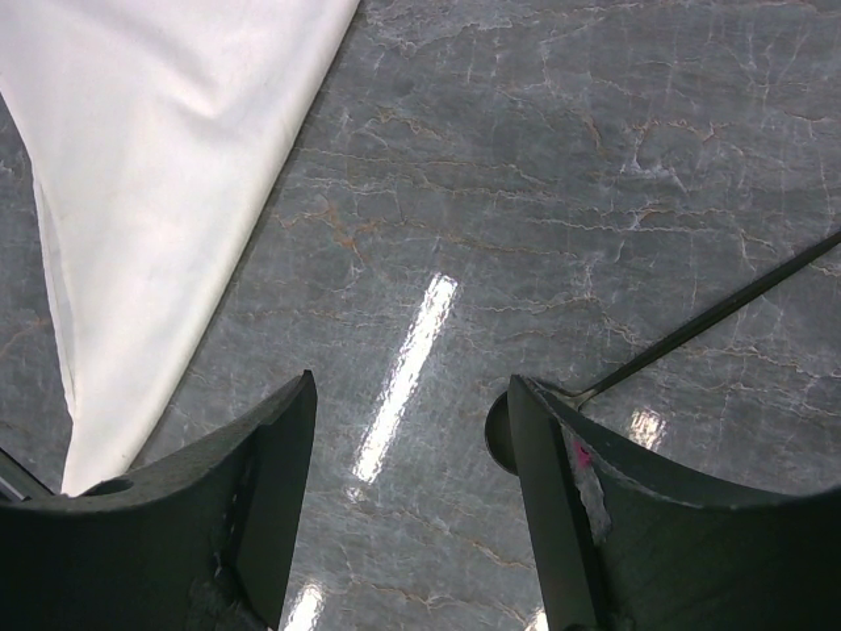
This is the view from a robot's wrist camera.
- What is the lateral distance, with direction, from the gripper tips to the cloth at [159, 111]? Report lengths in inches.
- left: 7.7 inches
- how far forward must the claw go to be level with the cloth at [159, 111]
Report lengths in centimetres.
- approximately 29.5 centimetres
